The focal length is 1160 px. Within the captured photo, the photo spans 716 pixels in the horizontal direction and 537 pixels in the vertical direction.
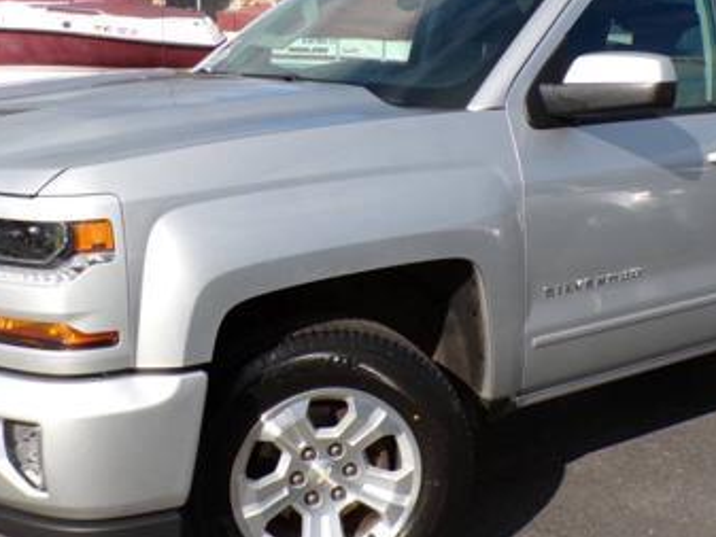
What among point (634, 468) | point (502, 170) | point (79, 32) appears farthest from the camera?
point (79, 32)

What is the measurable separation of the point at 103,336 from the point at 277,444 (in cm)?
60

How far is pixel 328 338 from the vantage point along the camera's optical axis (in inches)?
121

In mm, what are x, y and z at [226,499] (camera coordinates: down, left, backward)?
(596, 337, -2993)

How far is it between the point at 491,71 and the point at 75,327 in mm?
1494

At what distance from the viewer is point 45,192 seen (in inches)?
105

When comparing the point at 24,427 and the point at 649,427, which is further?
the point at 649,427

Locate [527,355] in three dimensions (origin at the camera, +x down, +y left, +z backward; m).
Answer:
(0.26, -0.51, -3.47)

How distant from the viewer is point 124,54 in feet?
38.2

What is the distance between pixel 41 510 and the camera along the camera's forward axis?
2.76 m

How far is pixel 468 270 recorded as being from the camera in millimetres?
3326

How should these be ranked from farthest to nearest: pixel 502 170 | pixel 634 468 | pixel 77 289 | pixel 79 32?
pixel 79 32
pixel 634 468
pixel 502 170
pixel 77 289

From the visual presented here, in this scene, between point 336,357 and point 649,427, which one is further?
point 649,427

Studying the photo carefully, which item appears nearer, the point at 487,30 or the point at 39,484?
the point at 39,484

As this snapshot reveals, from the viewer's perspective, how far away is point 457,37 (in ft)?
12.2

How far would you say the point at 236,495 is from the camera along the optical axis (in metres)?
3.02

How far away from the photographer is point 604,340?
367 cm

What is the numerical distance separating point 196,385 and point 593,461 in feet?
6.88

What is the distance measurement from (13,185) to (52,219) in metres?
0.14

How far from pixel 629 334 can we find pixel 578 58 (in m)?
0.92

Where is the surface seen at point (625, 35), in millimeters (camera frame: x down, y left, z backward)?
(-786, -900, -3843)

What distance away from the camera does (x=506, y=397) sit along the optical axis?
11.5 feet

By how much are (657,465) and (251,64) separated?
2151 millimetres
